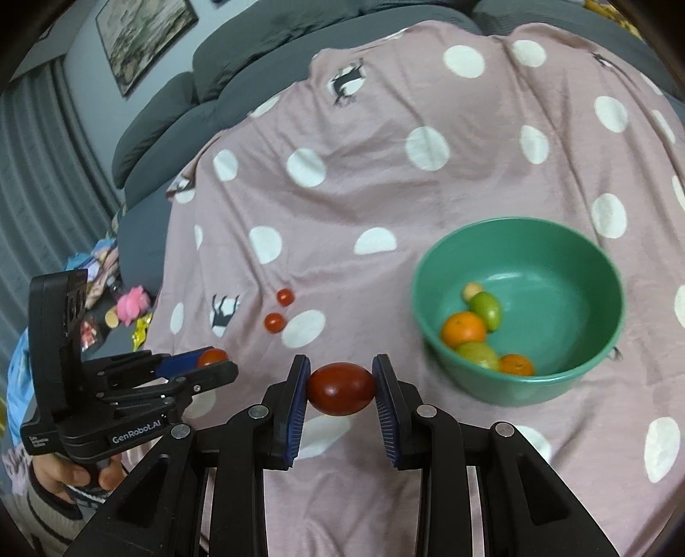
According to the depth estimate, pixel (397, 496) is 14.2 centimeters from the camera.
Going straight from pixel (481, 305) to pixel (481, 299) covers 0.7 centimeters.
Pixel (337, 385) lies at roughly 10.3 centimeters from the camera.
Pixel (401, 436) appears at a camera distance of 7.1 centimeters.
